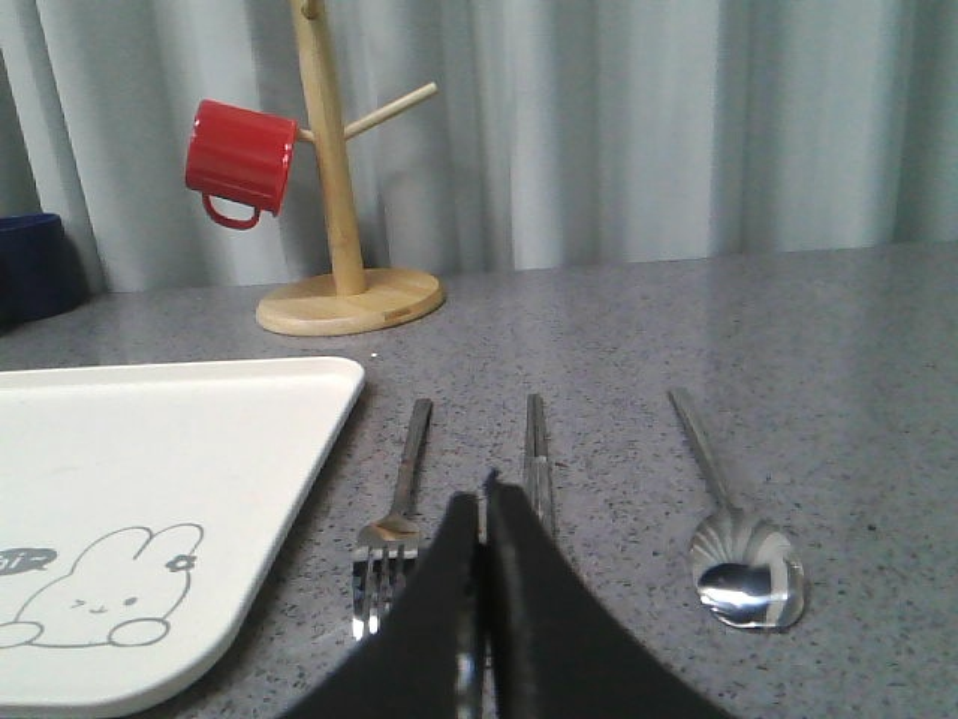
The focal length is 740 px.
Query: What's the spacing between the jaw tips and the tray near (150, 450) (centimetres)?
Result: Approx. 32.0 centimetres
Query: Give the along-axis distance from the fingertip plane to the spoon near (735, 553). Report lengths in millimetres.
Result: Approx. 128 millimetres
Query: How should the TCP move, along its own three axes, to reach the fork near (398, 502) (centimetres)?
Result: Left 3.7 centimetres; down 10.6 centimetres; forward 17.7 centimetres
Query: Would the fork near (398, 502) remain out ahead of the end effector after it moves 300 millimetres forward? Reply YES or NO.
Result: NO
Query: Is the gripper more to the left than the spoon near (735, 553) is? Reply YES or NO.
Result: YES
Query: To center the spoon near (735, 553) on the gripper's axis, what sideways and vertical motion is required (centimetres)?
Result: Right 9.1 centimetres; down 9.5 centimetres
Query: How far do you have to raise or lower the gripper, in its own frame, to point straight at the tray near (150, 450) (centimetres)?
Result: Down 11.7 centimetres
